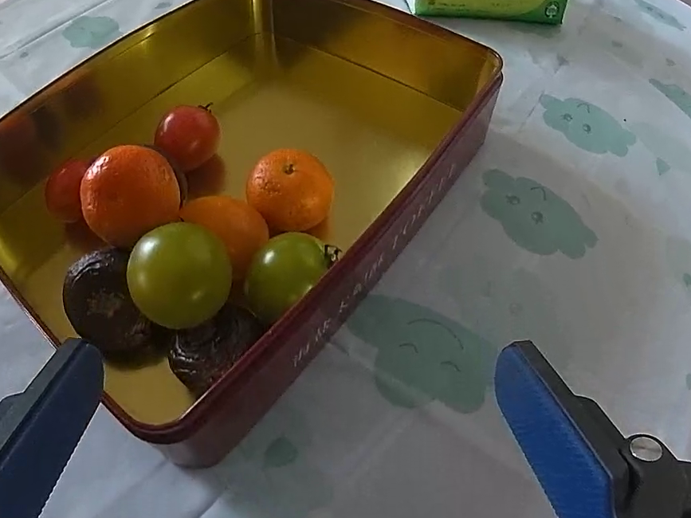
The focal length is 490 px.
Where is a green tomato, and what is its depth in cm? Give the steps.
Position in the image: (180, 272)
Edges: (131, 299), (226, 251)
Apparent span = √((226 − 131)² + (299 − 251)²) = 106 px
Physical span ≈ 3.6 cm
Depth = focal length × physical span ÷ apparent span = 490 × 3.6 ÷ 106 = 16.6 cm
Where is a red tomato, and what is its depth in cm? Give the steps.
Position in the image: (186, 134)
Edges: (166, 114), (213, 158)
Apparent span = √((213 − 166)² + (158 − 114)²) = 64 px
Physical span ≈ 3.2 cm
Depth = focal length × physical span ÷ apparent span = 490 × 3.2 ÷ 64 = 24.5 cm
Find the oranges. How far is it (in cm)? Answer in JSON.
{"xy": [128, 192], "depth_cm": 17.4}
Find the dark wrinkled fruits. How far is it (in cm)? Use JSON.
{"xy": [104, 300], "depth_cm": 17.1}
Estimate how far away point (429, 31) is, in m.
0.250
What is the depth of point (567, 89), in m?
0.293
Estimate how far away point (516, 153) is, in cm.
25.4
